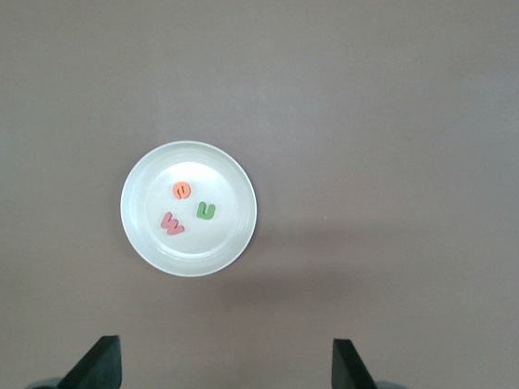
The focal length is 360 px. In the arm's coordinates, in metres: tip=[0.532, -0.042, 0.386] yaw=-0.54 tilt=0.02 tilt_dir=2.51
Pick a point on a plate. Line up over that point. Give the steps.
Plate: pixel (188, 196)
Spot straight below the gripper: (248, 226)
Offset right in the picture ≈ -0.090 m
Offset up in the picture ≈ 0.044 m
Picture right, in the arm's axes = (cos(yaw), sin(yaw)) = (cos(-0.54), sin(-0.54)) = (0.858, -0.514)
Picture up, in the arm's axes = (-sin(yaw), cos(yaw)) = (0.514, 0.858)
Move = offset right * picture right + offset up * picture up = -0.090 * (0.858, -0.514) + 0.044 * (0.514, 0.858) = (-0.055, 0.084) m
Goal = tip + move = (0.532, -0.042) + (-0.055, 0.084) = (0.477, 0.042) m
Length of the move = sqrt((-0.055)^2 + 0.084^2) = 0.100 m
Lined up before the move (within 0.02 m)? 0.100 >= 0.02, so no
